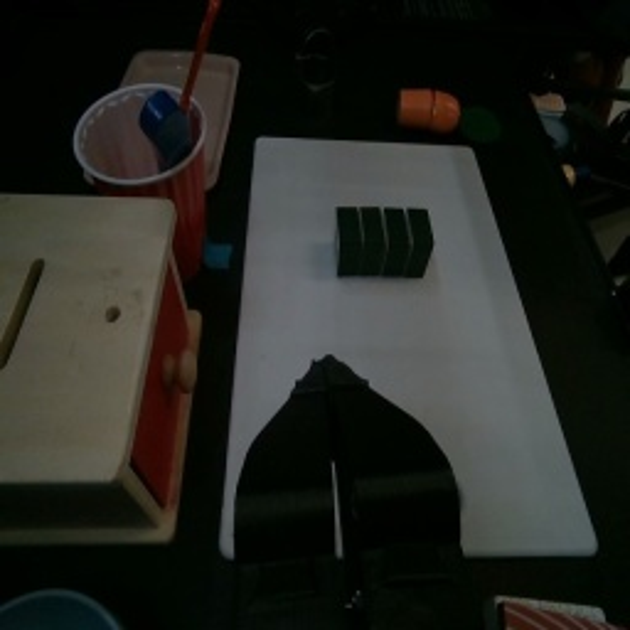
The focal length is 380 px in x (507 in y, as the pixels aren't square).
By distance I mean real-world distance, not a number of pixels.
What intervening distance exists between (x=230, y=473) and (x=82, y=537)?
0.100 m

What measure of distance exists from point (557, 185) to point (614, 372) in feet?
0.670

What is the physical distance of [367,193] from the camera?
16.82 inches

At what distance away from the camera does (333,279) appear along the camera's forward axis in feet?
1.192

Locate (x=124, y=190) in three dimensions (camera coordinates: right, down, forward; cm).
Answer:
(-14.0, -6.9, 27.4)

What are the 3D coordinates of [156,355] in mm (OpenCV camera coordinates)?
(-98, 18, 231)

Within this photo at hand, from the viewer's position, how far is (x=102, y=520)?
0.771 ft

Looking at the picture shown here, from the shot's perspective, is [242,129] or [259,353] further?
[242,129]

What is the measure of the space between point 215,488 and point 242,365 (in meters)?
0.078

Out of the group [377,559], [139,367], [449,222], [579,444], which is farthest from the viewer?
[449,222]

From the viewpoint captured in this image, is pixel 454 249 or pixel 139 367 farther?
pixel 454 249

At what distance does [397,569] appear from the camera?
0.061m

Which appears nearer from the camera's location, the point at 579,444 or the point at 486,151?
the point at 579,444

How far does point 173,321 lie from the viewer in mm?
266

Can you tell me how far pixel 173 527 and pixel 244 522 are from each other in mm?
222

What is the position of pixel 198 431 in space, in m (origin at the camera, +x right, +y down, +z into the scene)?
(-0.091, 0.066, 0.290)

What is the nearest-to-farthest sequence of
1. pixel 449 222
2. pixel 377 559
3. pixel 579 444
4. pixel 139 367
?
pixel 377 559 → pixel 139 367 → pixel 579 444 → pixel 449 222

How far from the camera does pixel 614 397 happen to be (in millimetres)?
317

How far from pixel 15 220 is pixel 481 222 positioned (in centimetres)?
41.2

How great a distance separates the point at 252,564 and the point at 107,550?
0.241 meters

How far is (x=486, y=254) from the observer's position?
0.388 metres

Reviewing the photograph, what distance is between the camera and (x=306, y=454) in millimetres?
77

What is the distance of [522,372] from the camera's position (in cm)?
32.2
